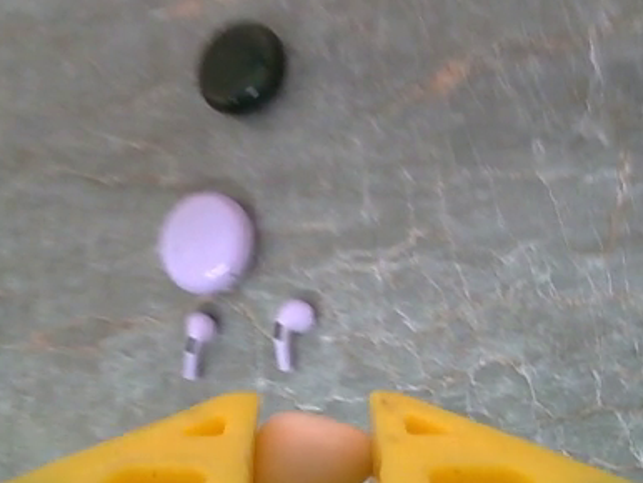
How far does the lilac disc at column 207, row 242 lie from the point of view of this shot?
31.1 cm.
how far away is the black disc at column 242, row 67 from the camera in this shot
31.5 cm.
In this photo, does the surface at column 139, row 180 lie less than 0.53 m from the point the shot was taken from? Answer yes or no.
Yes.
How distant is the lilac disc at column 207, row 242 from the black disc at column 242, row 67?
8.7 cm.
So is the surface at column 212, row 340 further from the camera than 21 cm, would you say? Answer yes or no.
Yes.
